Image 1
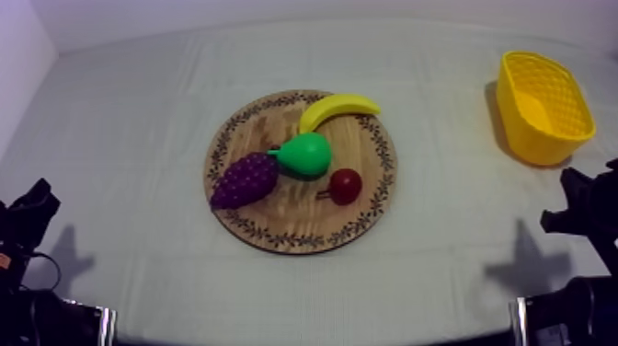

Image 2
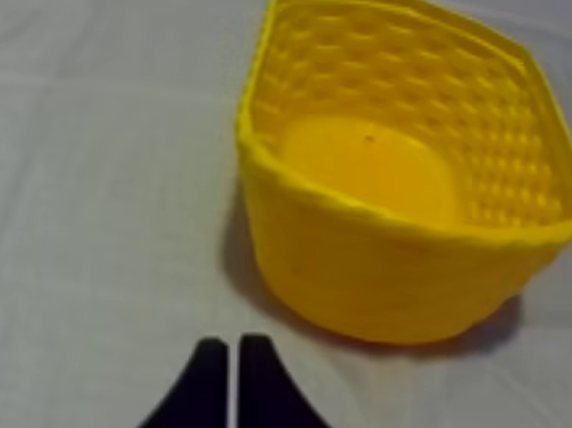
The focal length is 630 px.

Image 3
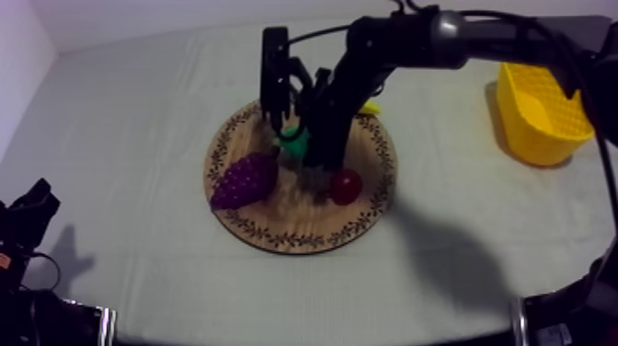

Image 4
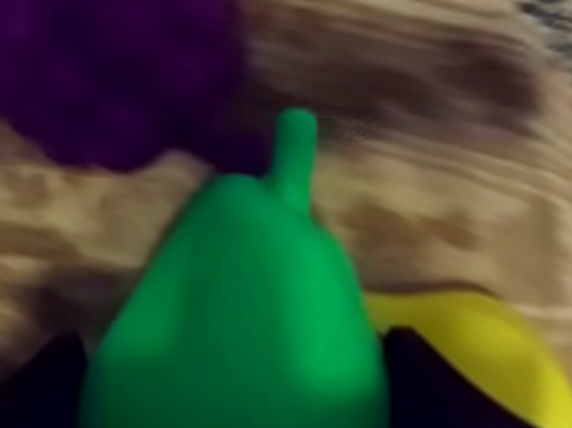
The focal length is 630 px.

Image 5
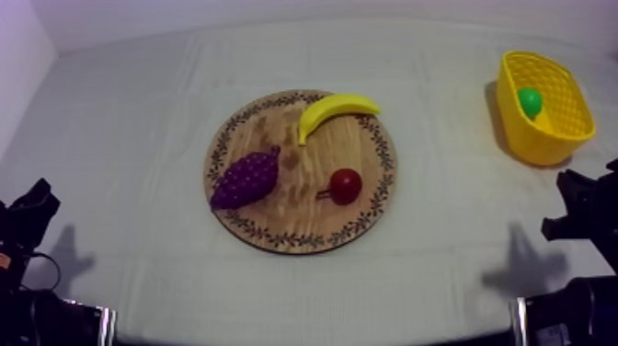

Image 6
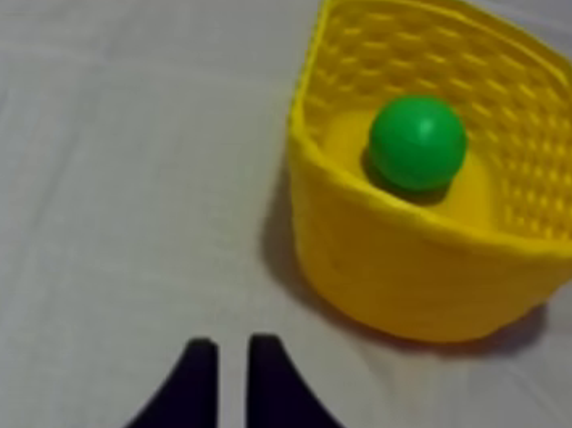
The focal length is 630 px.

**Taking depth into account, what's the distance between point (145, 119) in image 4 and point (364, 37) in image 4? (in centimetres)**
approx. 8 centimeters

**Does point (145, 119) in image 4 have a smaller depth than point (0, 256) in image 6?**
yes

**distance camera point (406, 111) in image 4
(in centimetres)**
approx. 18 centimeters

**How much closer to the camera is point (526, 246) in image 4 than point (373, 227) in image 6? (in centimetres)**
8 centimeters

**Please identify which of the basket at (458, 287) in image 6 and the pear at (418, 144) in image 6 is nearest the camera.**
the basket

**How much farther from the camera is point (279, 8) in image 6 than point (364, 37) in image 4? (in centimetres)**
35 centimeters

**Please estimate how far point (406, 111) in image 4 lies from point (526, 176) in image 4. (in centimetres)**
approx. 4 centimeters

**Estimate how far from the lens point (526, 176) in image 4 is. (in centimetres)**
approx. 18 centimeters

